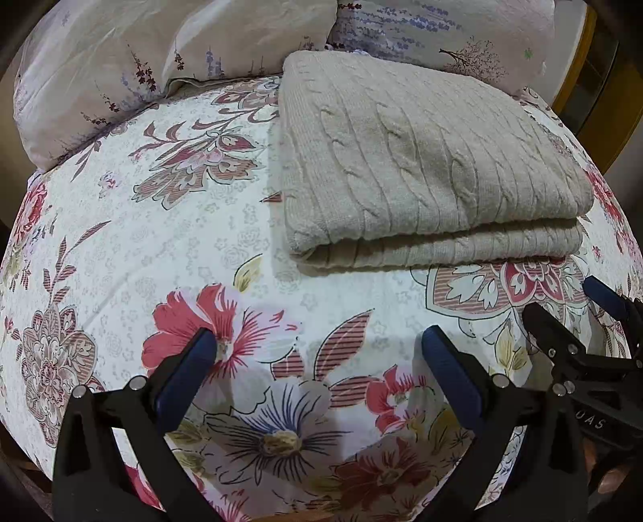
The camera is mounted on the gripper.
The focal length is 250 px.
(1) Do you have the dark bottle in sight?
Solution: no
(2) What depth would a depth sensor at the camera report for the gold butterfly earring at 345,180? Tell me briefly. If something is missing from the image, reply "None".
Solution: None
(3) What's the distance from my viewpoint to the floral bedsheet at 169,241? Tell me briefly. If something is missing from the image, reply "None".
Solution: It's about 11.4 cm away.
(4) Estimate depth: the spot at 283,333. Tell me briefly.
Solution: That's 9.6 cm.
